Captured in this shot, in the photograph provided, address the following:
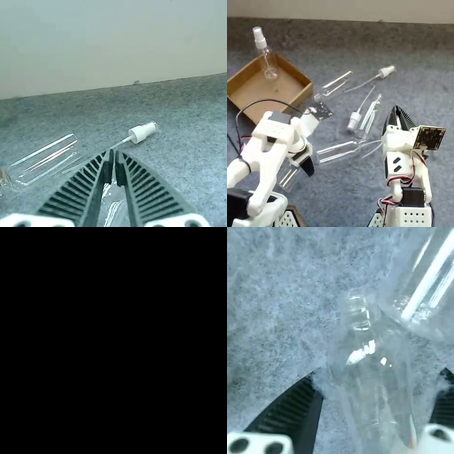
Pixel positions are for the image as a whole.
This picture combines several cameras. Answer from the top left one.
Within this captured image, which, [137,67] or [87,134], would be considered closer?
[87,134]

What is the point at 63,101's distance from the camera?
0.449 meters

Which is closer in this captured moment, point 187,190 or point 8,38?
point 187,190

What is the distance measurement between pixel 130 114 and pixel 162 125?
0.064m

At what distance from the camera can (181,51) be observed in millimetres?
420

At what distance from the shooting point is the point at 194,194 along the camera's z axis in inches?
8.89

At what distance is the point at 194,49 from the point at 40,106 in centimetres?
33.2

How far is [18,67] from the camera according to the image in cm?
46.4

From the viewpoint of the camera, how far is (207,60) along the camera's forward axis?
1.400ft

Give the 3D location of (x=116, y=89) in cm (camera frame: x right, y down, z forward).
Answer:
(0.7, -5.1, 45.3)

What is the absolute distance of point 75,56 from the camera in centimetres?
44.1

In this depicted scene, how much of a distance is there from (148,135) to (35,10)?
30.2cm

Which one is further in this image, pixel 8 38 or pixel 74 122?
pixel 8 38

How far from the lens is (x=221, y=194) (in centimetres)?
22.0

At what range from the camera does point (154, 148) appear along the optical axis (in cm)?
29.3

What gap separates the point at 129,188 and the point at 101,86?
39.0 centimetres

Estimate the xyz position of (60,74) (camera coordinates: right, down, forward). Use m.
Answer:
(-0.113, -0.084, 0.465)
